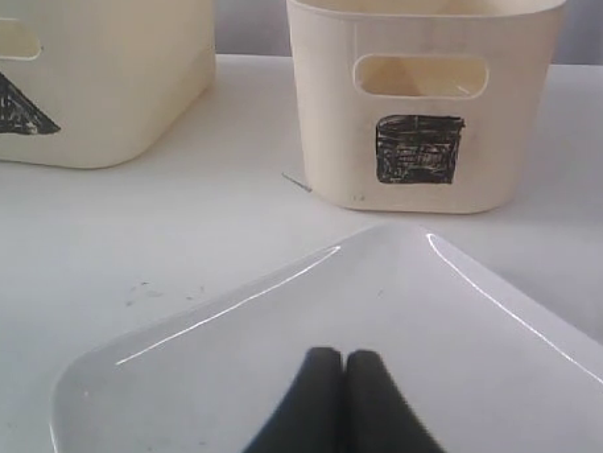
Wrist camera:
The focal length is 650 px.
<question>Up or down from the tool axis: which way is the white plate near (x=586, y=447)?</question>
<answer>down</answer>
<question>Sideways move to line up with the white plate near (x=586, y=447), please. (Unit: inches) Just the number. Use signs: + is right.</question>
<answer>+4.5</answer>
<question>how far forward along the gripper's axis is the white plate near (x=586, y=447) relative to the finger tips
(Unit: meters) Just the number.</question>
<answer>0.144</answer>
